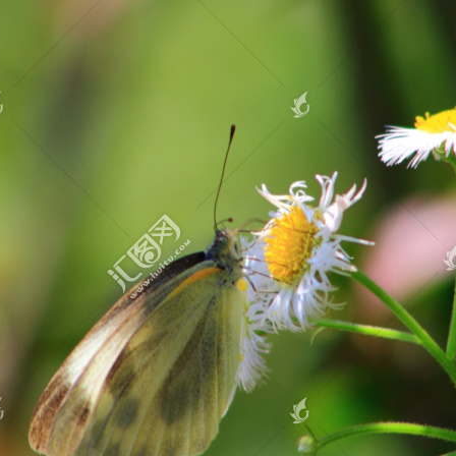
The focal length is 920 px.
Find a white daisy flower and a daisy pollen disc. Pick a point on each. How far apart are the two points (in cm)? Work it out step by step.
White daisy flower: at (297, 258), depth: about 8.6 cm
Daisy pollen disc: at (290, 245), depth: about 8.6 cm
Gap in the image plane: about 0.1 cm
Depth gap = 8.6 - 8.6 = 0.0 cm
Total distance = sqrt(gap in the image plane^2 + depth gap^2) = sqrt(0.1^2 + 0.0^2) = 0.1 cm
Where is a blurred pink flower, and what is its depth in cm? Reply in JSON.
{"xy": [424, 245], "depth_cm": 11.1}
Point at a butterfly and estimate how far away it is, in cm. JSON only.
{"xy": [151, 371], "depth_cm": 9.9}
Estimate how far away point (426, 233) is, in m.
0.112
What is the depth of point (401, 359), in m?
0.119
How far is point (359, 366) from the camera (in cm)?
11.9
